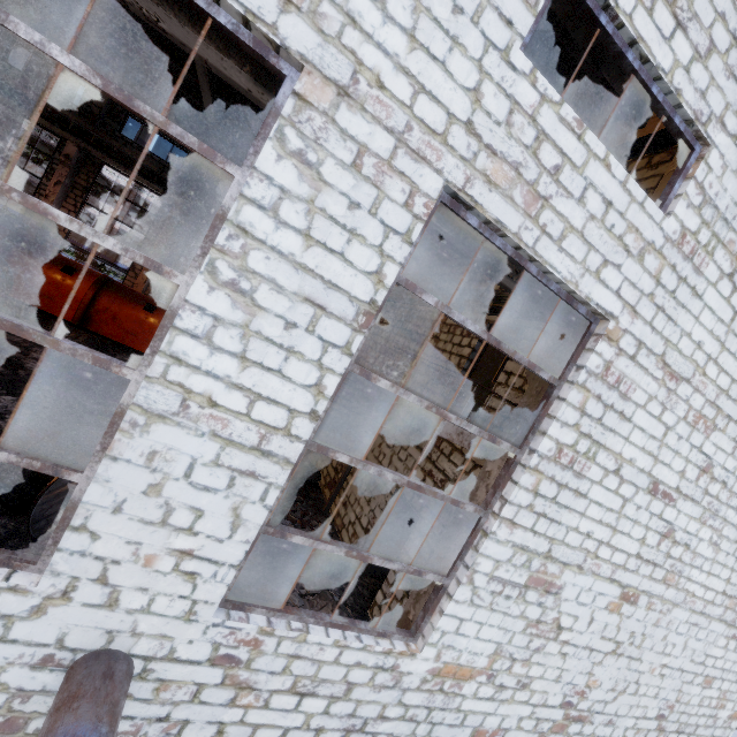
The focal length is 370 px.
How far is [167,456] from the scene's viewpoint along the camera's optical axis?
3426mm

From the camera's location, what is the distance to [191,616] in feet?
12.6

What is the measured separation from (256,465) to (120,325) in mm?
14578

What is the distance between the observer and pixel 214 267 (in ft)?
10.5

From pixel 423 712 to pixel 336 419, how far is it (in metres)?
7.60

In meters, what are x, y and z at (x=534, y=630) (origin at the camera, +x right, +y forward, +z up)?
(2.58, 5.70, -4.05)

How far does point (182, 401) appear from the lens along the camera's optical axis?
3.36 m

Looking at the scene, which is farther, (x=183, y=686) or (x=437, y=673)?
(x=437, y=673)

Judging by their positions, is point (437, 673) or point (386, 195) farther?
point (437, 673)

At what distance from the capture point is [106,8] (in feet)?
41.7

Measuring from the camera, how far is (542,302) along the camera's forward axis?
5.38m

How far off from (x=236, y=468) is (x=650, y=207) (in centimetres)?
576

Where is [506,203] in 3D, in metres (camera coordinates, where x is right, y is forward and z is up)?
(1.48, 3.96, 1.78)

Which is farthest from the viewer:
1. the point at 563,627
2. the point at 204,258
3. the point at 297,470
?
the point at 297,470

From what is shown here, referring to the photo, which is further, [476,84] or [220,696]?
[220,696]

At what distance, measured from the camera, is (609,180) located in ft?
14.2

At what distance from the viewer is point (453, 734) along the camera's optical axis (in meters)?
5.62

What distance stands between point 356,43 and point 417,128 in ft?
2.75

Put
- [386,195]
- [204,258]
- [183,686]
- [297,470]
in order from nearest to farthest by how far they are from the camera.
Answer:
[204,258]
[386,195]
[183,686]
[297,470]

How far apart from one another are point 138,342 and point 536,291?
51.0 ft

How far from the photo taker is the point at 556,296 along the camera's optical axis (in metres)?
4.71

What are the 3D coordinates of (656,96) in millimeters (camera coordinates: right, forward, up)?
(3437, 4391, 3245)

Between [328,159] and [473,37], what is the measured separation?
1.85 meters
